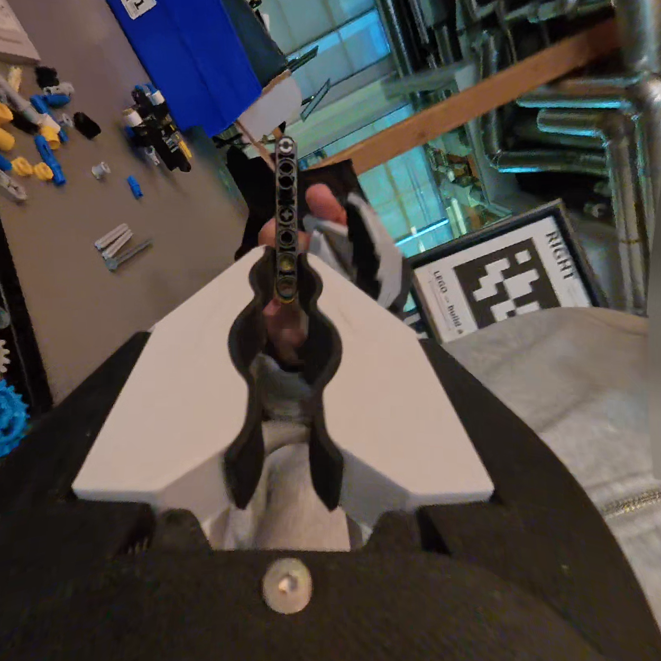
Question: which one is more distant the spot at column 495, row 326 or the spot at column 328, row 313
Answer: spot at column 495, row 326

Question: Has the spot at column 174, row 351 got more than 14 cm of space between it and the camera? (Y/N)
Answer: N.

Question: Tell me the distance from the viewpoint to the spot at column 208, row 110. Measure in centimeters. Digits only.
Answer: 43.1

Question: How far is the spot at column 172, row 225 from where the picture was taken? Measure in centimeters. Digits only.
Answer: 30.8

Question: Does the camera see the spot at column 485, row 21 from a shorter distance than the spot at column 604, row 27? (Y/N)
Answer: N.

